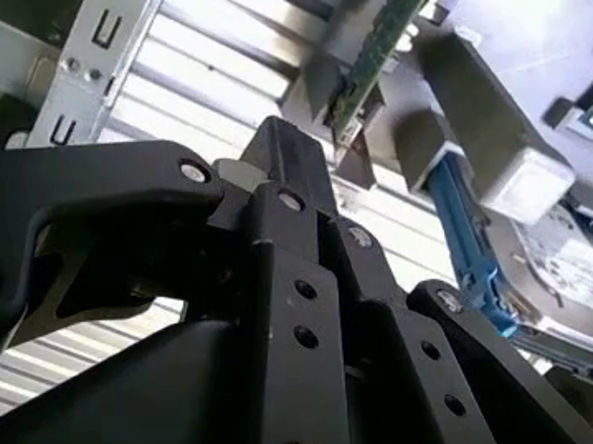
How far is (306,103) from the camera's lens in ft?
1.228

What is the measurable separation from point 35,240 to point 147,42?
299mm

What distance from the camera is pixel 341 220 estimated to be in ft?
0.417

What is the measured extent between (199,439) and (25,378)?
1.571 ft

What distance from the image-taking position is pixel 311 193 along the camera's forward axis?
0.133m

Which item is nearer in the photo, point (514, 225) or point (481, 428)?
point (481, 428)

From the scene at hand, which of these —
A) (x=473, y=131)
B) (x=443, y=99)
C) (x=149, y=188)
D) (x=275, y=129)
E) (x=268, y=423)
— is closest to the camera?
(x=268, y=423)

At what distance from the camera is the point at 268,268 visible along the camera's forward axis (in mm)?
93

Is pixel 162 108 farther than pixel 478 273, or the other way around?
pixel 162 108

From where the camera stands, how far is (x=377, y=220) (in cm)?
43.2

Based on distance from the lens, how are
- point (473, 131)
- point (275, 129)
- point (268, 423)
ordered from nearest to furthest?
point (268, 423) < point (275, 129) < point (473, 131)

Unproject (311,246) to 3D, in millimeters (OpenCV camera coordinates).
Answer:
(2, 4, 109)

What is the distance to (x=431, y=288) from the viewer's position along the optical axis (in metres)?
0.120

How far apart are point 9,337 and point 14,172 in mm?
26

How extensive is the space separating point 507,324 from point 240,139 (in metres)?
0.195

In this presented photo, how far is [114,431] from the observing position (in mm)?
66

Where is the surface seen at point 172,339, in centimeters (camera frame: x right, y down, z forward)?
(-1.6, 1.5, 8.2)

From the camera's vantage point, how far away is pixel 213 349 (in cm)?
8.4

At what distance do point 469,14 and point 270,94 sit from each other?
118 millimetres

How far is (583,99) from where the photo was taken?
379mm

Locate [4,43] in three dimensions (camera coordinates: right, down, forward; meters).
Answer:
(-0.092, -0.056, 0.196)

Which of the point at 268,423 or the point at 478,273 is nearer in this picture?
the point at 268,423
